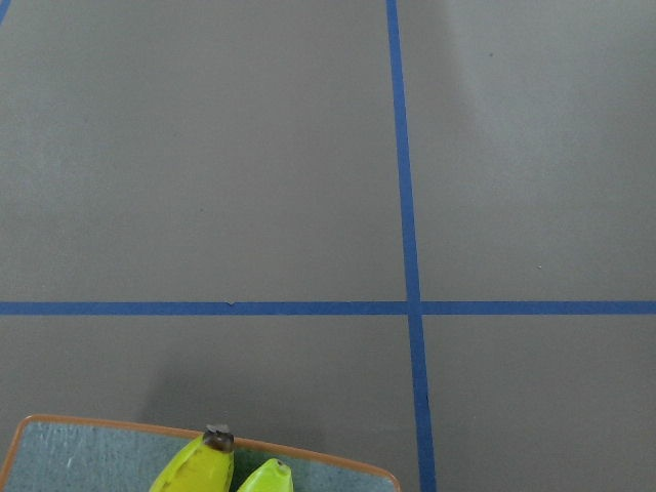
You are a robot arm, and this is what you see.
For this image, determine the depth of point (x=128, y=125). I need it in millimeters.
422
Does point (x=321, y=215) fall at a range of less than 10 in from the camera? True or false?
false
